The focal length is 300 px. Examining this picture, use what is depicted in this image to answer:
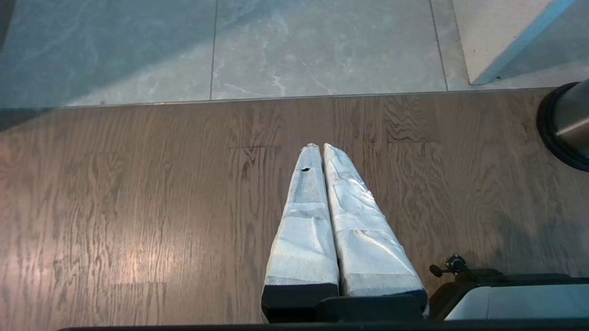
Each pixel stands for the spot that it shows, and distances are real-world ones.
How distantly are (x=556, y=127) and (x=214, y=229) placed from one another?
0.846 m

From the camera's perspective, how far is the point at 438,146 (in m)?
0.738

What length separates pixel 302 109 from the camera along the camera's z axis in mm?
777

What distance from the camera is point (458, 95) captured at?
773mm

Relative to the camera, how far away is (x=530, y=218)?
0.684 meters

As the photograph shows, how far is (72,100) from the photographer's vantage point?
80.1cm

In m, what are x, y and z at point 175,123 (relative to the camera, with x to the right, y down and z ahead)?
(-0.303, -0.122, 0.773)

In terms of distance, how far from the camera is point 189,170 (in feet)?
2.416

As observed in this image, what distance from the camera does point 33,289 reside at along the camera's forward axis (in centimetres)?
67.3

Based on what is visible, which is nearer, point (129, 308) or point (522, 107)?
point (129, 308)

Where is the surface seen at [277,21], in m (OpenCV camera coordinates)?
(-0.045, -0.430, 0.858)

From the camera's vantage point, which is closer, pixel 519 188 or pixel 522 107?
pixel 519 188

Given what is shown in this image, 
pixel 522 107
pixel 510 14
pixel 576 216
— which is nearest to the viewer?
pixel 510 14

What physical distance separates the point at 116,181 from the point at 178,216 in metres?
0.184

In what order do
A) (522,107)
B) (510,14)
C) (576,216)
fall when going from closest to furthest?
(510,14), (576,216), (522,107)

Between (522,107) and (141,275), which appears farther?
(522,107)

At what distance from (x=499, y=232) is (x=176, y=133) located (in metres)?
0.813

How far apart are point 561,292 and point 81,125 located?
103.4cm

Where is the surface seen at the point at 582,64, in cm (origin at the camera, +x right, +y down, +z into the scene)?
(76.9, -28.3, 78.5)

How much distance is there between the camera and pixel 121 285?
667mm

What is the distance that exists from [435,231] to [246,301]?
1.489ft

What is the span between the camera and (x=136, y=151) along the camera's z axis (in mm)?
754

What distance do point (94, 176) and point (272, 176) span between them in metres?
0.442
